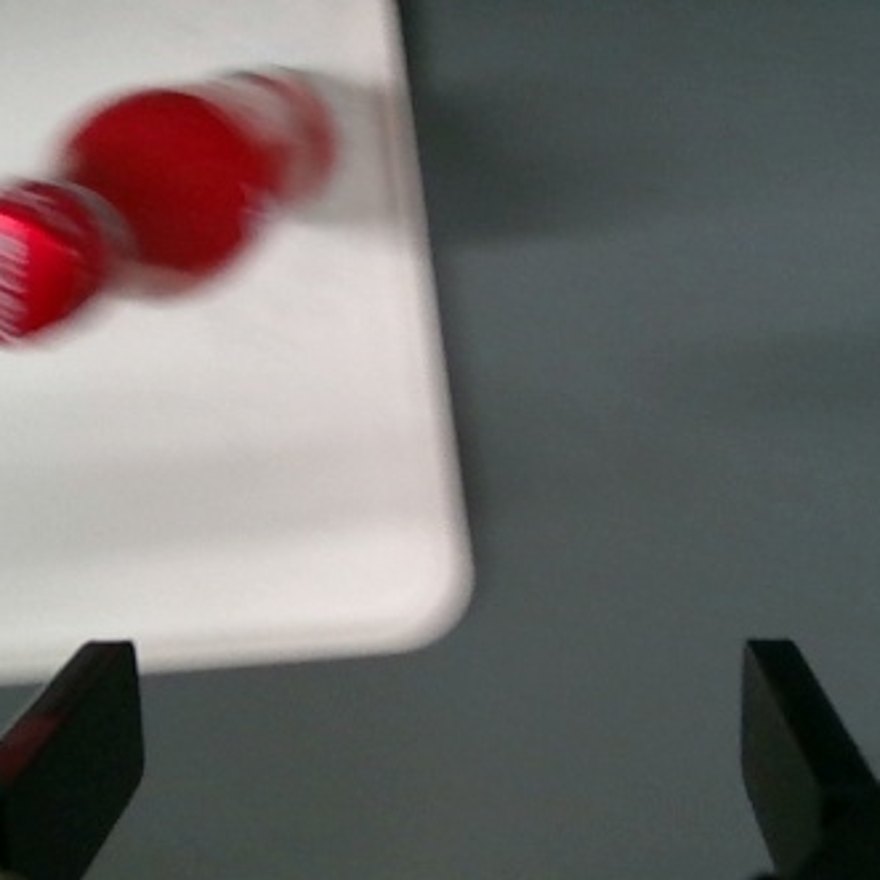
(1) Check whether the bottle sits less than 91 mm away from the jaw tips. Return a boolean.
Solution: False
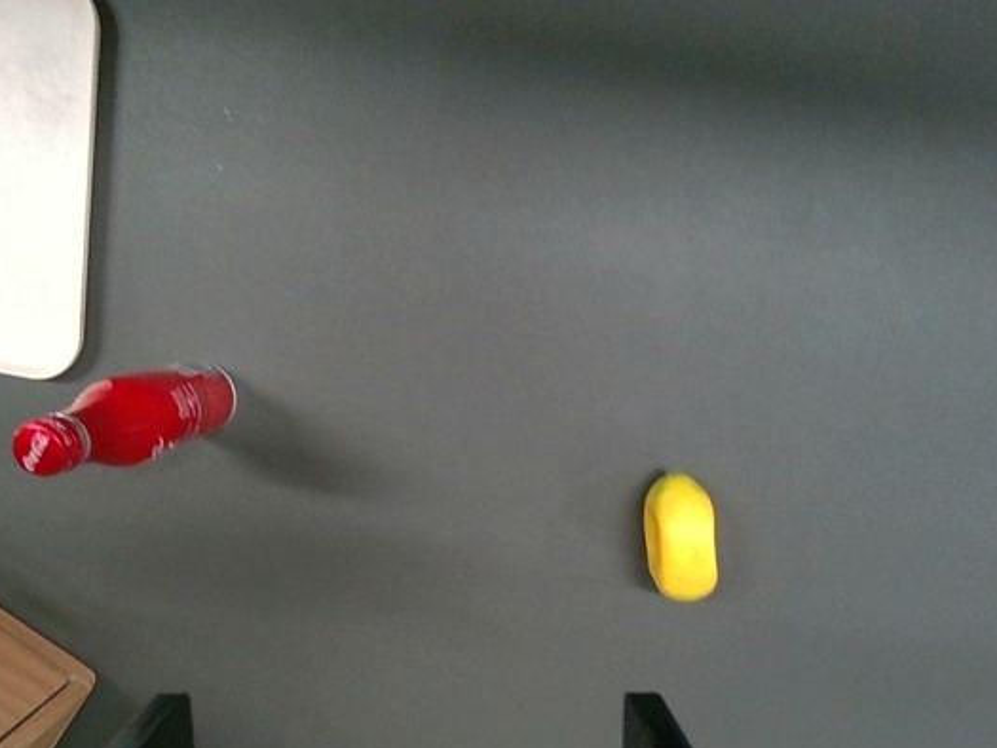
(2) Check whether the bottle sits less than 600 mm away from the jaw tips. Return a boolean.
Solution: True
